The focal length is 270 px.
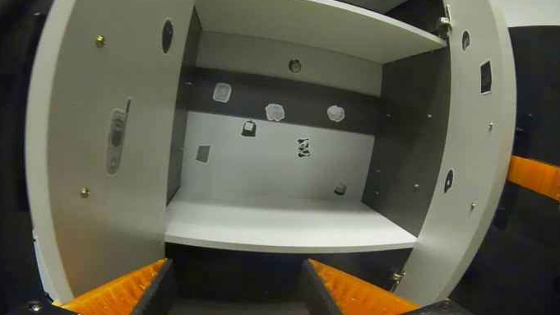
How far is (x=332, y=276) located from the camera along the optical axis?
0.129 meters

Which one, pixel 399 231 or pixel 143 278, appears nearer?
pixel 143 278

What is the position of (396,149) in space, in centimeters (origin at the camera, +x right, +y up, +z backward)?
(26.7, 1.9, -55.7)

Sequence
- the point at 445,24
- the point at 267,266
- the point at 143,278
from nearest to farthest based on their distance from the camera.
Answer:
1. the point at 143,278
2. the point at 445,24
3. the point at 267,266

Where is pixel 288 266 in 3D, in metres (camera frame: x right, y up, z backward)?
(0.027, -0.292, -0.573)

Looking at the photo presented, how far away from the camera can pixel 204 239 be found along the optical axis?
1.099ft

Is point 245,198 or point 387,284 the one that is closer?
point 387,284

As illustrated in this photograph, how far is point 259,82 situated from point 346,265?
0.532 m

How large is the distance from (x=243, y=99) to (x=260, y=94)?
4.1cm

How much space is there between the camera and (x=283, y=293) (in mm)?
472

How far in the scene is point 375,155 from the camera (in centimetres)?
64.0

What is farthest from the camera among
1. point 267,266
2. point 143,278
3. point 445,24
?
point 267,266

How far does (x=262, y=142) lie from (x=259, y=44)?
0.268 m

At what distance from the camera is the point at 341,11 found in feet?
1.243

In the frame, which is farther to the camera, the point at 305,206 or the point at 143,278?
the point at 305,206

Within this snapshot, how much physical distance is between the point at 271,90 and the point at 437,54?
387 mm

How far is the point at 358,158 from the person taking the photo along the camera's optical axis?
655 mm

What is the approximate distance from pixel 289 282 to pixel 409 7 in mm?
769

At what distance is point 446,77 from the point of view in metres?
0.403

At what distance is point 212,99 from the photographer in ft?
1.887

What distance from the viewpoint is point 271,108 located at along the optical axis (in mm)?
601

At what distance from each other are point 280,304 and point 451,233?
337mm

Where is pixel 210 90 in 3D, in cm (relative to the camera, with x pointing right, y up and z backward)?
(-15.8, 17.5, -57.1)
